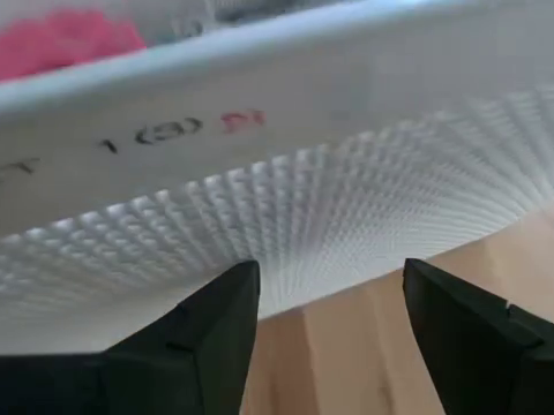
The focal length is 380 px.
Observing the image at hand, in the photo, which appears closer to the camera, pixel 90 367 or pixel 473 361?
pixel 90 367

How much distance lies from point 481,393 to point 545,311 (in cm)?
21.5

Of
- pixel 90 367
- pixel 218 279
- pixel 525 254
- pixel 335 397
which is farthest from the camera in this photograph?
pixel 525 254

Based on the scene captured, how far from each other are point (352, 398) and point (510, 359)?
6.98 inches

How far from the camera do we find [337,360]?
0.731ft

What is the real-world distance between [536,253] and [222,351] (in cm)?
25.9

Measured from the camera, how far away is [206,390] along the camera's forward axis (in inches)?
2.53

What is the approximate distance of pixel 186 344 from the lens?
6.1 centimetres

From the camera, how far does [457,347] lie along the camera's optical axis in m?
0.07

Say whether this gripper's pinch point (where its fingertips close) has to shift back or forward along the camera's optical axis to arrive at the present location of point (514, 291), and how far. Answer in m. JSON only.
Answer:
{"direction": "forward", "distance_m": 0.128}

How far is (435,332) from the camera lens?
3.29 inches

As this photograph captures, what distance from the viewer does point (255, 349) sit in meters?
0.23

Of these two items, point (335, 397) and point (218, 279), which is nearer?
point (218, 279)

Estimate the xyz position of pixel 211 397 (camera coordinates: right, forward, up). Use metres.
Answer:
(-0.011, 0.067, -0.034)

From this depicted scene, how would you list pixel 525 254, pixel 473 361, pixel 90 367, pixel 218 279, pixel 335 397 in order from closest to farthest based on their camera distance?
pixel 90 367 → pixel 473 361 → pixel 218 279 → pixel 335 397 → pixel 525 254

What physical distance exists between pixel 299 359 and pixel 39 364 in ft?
0.68

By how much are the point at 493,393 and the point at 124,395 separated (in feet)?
0.20

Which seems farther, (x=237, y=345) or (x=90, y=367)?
(x=237, y=345)

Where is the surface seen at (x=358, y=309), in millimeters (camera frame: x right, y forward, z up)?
(52, 235, -65)

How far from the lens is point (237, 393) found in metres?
0.08

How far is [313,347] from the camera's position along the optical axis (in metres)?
0.23

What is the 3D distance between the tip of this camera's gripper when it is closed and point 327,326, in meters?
0.14

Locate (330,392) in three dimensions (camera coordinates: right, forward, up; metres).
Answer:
(0.031, 0.215, -0.108)

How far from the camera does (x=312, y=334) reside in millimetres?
230

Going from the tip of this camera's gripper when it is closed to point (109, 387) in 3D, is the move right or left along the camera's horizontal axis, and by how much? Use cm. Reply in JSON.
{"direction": "left", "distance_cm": 3.5}

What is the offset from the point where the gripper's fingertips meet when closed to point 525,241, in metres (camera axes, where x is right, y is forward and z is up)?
(0.157, 0.143, -0.005)
